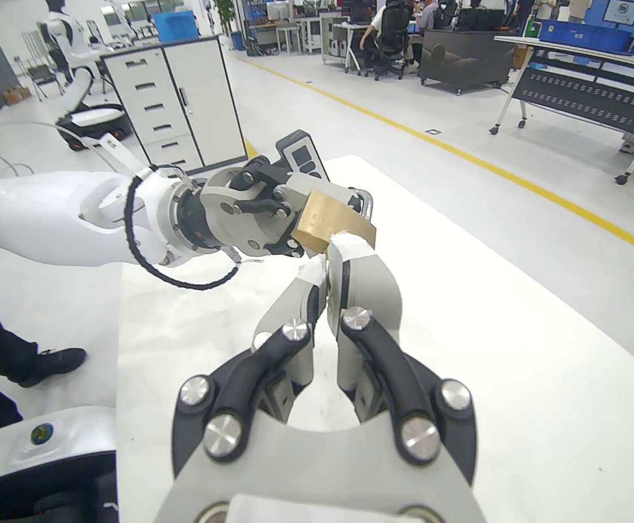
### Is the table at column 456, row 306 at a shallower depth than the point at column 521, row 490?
No.

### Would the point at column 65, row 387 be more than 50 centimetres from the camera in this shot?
Yes.

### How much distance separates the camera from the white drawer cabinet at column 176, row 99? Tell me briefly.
I'd say 212.1 centimetres.

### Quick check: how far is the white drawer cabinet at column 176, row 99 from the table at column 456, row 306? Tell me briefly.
I get 263.7 centimetres.

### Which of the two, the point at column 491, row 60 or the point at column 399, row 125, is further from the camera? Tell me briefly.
The point at column 491, row 60 is the farther one.

